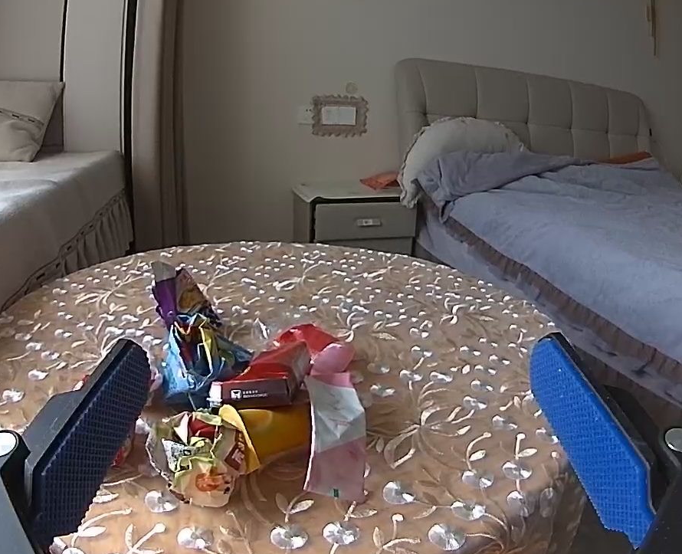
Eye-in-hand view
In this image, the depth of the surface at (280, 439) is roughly 34 cm.
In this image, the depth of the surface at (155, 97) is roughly 150 cm.
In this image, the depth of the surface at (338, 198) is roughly 194 cm.
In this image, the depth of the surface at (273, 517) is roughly 30 cm.
